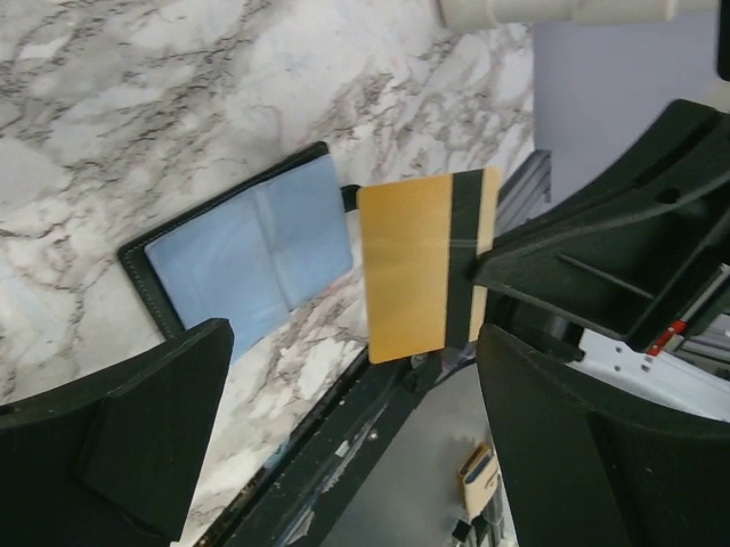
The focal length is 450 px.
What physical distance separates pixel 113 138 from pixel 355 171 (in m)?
0.182

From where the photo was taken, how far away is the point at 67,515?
0.233 ft

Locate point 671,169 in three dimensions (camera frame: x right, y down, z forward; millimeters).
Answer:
(123, -45, 179)

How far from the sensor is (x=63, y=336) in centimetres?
21.5

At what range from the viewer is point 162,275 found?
23.8 centimetres

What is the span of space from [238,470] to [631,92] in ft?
2.014

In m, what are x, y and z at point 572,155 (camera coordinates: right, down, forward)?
(0.301, -0.182, 0.654)

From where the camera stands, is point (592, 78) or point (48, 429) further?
point (592, 78)

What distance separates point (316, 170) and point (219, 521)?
0.274 m

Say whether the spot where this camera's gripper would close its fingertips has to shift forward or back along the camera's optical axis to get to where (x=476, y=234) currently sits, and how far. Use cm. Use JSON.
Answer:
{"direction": "forward", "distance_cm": 2.7}

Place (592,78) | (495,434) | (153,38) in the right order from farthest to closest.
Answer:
(592,78), (153,38), (495,434)

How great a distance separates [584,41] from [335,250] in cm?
45.0

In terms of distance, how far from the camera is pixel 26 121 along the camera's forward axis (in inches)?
7.25

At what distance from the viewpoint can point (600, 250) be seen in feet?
0.615

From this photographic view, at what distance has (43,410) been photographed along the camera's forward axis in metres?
0.072

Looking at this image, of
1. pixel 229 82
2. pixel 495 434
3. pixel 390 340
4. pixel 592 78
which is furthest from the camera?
pixel 592 78

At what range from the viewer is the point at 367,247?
0.168m

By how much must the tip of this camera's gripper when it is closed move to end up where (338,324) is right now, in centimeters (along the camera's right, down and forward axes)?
(-1.9, 2.0, 23.5)

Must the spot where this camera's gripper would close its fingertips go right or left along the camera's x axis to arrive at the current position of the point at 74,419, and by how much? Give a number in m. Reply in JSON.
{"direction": "left", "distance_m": 0.041}

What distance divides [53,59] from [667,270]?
274 mm

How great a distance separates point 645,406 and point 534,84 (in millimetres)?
625

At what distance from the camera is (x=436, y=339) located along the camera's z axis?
20.0 cm

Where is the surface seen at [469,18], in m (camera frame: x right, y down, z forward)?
(0.086, -0.221, 0.376)

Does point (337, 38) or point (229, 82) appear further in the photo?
point (337, 38)

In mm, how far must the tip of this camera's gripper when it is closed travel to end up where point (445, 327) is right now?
63

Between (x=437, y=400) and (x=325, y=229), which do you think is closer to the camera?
(x=325, y=229)

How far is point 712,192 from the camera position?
0.176 meters
